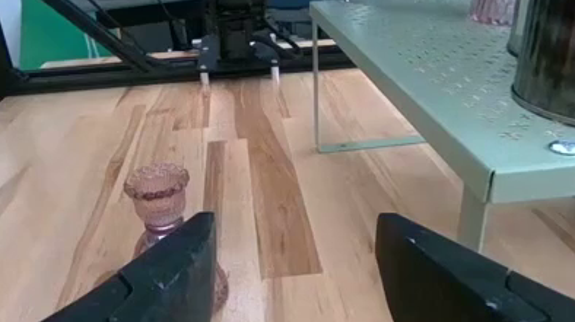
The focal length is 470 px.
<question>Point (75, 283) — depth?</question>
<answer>33.4 centimetres.</answer>
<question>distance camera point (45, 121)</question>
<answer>60.7 centimetres.</answer>
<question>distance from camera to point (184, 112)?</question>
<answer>61.1 centimetres.</answer>
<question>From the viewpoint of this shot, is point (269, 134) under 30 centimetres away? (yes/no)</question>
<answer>No.</answer>
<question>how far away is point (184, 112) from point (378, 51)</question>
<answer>38.5 centimetres.</answer>
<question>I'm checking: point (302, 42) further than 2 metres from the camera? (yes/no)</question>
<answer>No.</answer>
